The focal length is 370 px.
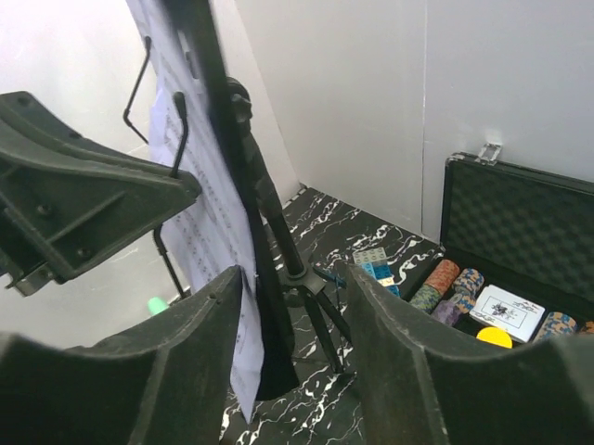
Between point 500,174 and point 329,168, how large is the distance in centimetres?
43.2

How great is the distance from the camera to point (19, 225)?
0.603 ft

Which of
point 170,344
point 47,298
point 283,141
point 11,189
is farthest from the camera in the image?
point 283,141

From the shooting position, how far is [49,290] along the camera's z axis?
2.321ft

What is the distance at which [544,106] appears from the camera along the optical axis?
46.0 cm

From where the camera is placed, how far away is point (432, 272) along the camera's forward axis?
67.6cm

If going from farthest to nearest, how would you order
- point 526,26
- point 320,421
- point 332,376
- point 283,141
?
point 283,141 → point 332,376 → point 320,421 → point 526,26

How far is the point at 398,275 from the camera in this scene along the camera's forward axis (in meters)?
0.73

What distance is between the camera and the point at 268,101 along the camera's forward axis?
0.90 metres

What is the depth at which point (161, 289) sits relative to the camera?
0.88 m

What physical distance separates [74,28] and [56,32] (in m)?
0.03

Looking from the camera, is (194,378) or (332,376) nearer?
(194,378)

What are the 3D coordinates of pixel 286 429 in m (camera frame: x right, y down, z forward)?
(-0.018, 0.328, 0.582)

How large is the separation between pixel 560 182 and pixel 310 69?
1.589 ft

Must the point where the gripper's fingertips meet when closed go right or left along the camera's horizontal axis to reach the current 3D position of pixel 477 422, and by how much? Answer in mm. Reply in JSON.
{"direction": "right", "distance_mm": 26}

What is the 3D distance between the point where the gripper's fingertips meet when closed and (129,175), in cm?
10.1

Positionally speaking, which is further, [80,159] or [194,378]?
[80,159]

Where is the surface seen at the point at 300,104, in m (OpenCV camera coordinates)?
(0.006, -0.277, 0.827)

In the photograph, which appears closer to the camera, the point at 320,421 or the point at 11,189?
the point at 11,189

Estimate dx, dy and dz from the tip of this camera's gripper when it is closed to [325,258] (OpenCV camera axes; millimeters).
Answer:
(64, 52, 671)

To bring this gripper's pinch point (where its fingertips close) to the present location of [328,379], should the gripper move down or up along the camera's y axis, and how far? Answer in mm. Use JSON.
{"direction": "down", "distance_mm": 244}

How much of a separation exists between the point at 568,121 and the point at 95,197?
53.0cm

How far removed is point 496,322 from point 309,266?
0.36 m

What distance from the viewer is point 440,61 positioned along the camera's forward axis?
0.53 m

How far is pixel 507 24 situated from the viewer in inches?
17.19

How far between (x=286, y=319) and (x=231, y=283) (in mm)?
74

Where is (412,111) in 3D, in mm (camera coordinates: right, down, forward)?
(195, -194, 614)
